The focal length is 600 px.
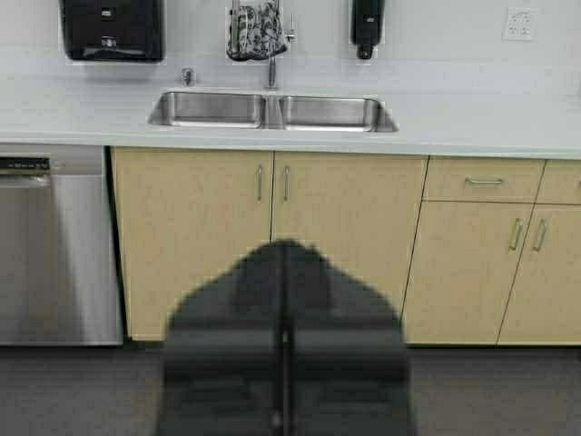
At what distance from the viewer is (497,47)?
2.045 metres

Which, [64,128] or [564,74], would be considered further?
[564,74]

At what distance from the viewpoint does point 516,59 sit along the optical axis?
6.782 ft

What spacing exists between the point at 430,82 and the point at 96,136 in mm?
1149

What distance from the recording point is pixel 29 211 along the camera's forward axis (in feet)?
5.451

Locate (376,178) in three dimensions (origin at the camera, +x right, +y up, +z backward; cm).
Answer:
(23.1, 15.8, -166.1)

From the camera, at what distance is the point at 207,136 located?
1.576 metres

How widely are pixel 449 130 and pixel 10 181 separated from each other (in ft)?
3.999

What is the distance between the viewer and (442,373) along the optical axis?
1961 mm

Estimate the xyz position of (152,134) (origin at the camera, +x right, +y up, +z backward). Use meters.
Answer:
(-0.367, 0.264, -1.572)

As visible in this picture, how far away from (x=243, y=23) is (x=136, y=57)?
360 millimetres

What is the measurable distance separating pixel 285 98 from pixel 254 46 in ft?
0.665

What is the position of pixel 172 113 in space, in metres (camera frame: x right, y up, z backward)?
(-0.391, 0.399, -1.968)

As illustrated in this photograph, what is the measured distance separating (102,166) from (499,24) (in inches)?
53.91

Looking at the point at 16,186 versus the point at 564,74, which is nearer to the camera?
the point at 16,186

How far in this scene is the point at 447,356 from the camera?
203.4cm

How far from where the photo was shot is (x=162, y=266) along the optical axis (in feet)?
5.870

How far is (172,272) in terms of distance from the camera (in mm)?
1799

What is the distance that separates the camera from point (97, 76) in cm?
202.8

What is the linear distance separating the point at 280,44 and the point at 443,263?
0.858m
